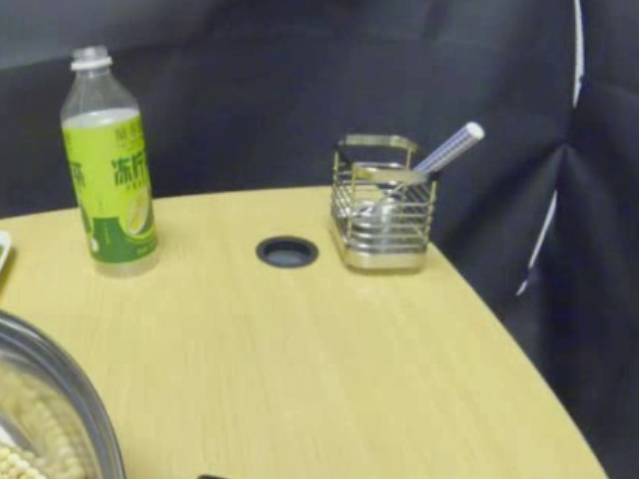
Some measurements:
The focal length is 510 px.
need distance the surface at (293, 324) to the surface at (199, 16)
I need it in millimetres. 473 millimeters
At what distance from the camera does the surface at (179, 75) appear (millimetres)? 603 millimeters
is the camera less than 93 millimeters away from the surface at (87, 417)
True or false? false
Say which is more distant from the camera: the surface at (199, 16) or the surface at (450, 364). the surface at (199, 16)
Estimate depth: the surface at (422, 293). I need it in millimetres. 404 millimeters
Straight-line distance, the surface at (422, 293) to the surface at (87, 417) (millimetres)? 312 millimeters
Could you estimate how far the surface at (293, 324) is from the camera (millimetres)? 355 millimeters
